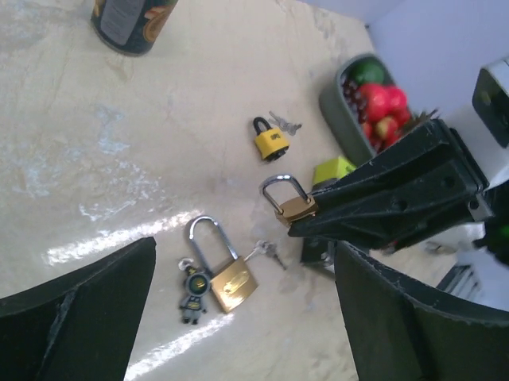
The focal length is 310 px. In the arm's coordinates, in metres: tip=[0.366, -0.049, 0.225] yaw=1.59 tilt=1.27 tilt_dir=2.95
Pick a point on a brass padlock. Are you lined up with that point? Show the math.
Brass padlock: at (234, 283)
Spot straight below the gripper: (127, 279)
Offset right in the picture ~ 0.119 m
Offset up in the picture ~ 0.001 m
Picture right, in the arm's axes = (cos(yaw), sin(yaw)) = (cos(1.59), sin(1.59)) = (-0.019, 1.000)
Picture up, in the arm's axes = (-sin(yaw), cos(yaw)) = (-1.000, -0.019)
Move = offset right * picture right + offset up * picture up = 0.119 * (-0.019, 1.000) + 0.001 * (-1.000, -0.019) = (-0.003, 0.119) m
Target = tip + move = (0.366, -0.049) + (-0.003, 0.119) = (0.363, 0.070) m
Length of the move = sqrt((-0.003)**2 + 0.119**2) = 0.119 m
Lined up (within 0.02 m)? 0.119 >= 0.02, so no
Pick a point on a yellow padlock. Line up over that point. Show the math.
Yellow padlock: at (271, 142)
Spot straight below the gripper: (127, 279)
Offset right in the picture ~ 0.167 m
Offset up in the picture ~ 0.201 m
Picture right, in the arm's axes = (cos(yaw), sin(yaw)) = (cos(1.59), sin(1.59)) = (-0.019, 1.000)
Picture up, in the arm's axes = (-sin(yaw), cos(yaw)) = (-1.000, -0.019)
Move = offset right * picture right + offset up * picture up = 0.167 * (-0.019, 1.000) + 0.201 * (-1.000, -0.019) = (-0.204, 0.163) m
Target = tip + move = (0.366, -0.049) + (-0.204, 0.163) = (0.162, 0.114) m
Length of the move = sqrt((-0.204)**2 + 0.163**2) = 0.261 m
Already lined up (within 0.02 m)? 0.261 >= 0.02, so no
